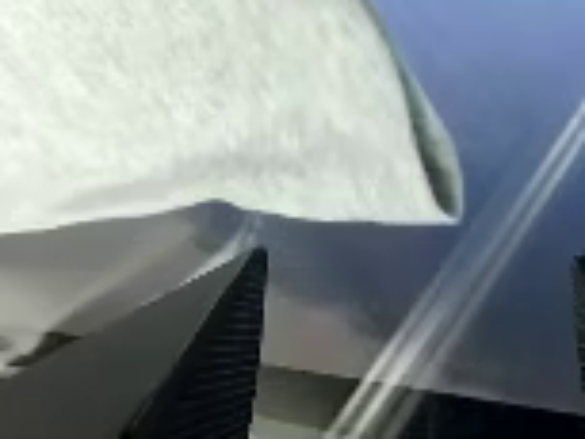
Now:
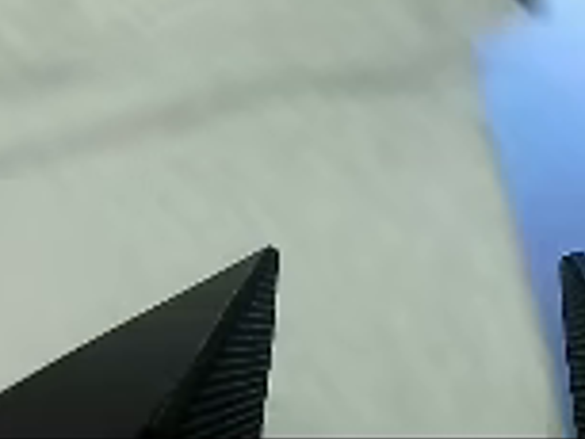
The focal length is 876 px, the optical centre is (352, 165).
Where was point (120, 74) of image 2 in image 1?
out of view
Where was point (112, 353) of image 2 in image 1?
on the gripper
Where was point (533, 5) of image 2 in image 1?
out of view
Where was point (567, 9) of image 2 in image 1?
out of view
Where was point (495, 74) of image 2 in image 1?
out of view
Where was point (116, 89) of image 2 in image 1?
out of view
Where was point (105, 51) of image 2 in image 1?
out of view
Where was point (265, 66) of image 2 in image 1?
out of view
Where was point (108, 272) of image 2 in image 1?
out of view
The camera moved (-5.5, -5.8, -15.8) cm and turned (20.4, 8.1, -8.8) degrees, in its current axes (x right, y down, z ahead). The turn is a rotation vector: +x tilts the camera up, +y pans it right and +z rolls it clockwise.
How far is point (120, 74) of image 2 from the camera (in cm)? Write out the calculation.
Same point in image 1: out of view, so can't triangulate
Depth ≈ 38.3 cm
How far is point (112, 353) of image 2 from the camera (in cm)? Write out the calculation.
Same point in image 1: it moves with the camera, so can't triangulate
Depth ≈ 12.6 cm
